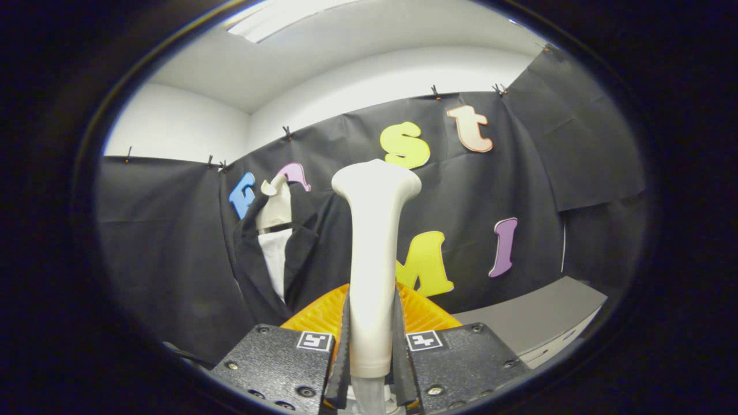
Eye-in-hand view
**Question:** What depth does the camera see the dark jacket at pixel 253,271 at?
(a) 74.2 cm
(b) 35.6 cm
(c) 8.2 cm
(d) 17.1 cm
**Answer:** b

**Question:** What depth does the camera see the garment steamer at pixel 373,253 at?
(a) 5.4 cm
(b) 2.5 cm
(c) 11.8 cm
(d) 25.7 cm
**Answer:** c

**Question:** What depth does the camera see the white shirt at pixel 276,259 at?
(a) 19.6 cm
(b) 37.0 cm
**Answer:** b

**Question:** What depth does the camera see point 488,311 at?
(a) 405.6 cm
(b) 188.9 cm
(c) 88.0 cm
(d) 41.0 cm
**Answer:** d

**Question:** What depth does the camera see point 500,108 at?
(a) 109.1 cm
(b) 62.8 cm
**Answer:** b

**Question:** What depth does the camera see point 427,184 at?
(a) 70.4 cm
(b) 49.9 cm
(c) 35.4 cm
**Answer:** a

